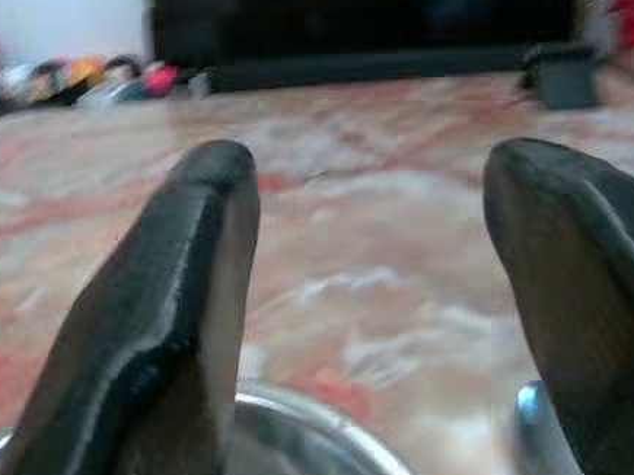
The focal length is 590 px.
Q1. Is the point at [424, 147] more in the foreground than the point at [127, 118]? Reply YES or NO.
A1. YES

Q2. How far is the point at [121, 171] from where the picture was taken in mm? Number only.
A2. 568

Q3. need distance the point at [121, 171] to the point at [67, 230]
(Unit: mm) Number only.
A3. 131

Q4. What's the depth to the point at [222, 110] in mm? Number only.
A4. 771

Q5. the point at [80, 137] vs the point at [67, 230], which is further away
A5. point at [80, 137]

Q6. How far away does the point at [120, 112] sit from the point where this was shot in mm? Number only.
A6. 829

